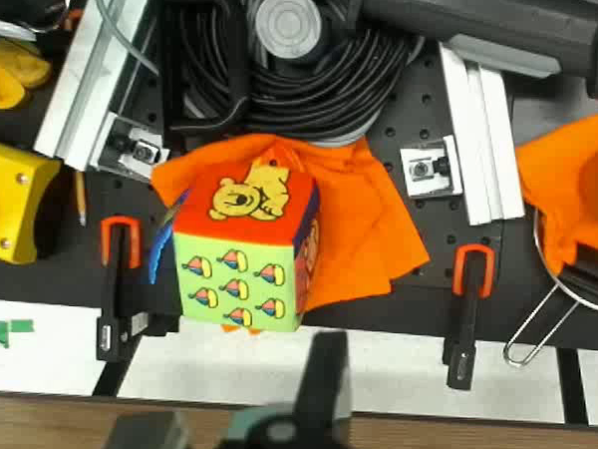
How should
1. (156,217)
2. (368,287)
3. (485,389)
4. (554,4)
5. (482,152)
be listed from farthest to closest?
(485,389) > (156,217) > (368,287) > (482,152) > (554,4)

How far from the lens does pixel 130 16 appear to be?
54.5 cm

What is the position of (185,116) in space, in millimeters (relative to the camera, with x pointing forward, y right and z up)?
(560, -79, 77)

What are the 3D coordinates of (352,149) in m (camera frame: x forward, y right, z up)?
(0.536, 0.040, 0.054)

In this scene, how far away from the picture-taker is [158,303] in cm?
58.5

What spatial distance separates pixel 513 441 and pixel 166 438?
49.7 cm

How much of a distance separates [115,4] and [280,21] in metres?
0.121

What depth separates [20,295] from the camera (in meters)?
0.617

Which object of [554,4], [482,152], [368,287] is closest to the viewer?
[554,4]

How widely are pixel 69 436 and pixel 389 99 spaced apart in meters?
0.376

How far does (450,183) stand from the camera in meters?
0.523

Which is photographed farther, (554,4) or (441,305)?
(441,305)

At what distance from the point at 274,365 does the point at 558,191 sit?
2.724 ft

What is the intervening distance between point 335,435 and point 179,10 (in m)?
0.464

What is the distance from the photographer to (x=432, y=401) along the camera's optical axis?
122.6 centimetres

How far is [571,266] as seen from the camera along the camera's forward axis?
509 mm

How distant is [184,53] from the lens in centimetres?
54.8

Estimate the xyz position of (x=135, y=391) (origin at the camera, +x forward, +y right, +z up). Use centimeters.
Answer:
(131.2, -27.8, -29.1)

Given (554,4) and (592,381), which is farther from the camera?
(592,381)

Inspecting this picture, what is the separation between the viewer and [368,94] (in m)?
0.519

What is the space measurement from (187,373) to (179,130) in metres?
0.826

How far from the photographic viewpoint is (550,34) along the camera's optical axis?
1.471 feet

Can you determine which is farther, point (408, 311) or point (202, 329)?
point (202, 329)
